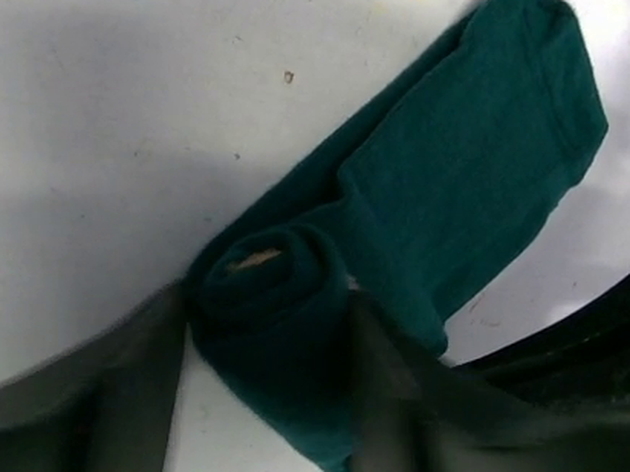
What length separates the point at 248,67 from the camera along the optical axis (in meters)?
0.138

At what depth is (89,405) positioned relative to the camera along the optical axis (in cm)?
7.9

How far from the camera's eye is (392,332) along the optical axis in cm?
11.3

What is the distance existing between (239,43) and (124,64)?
2.7cm

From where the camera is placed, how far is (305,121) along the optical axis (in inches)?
6.00

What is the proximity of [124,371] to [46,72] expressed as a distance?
0.201ft

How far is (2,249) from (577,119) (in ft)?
0.598

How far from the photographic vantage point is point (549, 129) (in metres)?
0.201

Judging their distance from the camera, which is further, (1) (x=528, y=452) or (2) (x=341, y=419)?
(2) (x=341, y=419)

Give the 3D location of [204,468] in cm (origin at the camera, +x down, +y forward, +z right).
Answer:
(7.1, 18.1, -3.4)

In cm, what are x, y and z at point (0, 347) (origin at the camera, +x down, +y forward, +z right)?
(2.5, 13.0, -7.0)

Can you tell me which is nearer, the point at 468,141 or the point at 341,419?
the point at 341,419

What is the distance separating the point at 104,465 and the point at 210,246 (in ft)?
0.235

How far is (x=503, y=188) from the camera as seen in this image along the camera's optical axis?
200mm

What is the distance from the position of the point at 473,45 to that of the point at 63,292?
127 mm

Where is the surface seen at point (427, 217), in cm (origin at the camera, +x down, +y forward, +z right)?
(-0.6, 18.3, 3.4)

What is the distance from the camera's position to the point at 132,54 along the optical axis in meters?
0.122

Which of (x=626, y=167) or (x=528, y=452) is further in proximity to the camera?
(x=626, y=167)

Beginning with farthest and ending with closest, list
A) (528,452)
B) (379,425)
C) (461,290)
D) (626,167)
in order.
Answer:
(626,167) > (461,290) > (379,425) > (528,452)

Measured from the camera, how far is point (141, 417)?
0.346ft

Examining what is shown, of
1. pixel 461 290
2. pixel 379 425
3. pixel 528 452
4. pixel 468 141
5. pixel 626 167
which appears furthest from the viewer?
pixel 626 167

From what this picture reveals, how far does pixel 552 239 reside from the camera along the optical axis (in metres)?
0.239
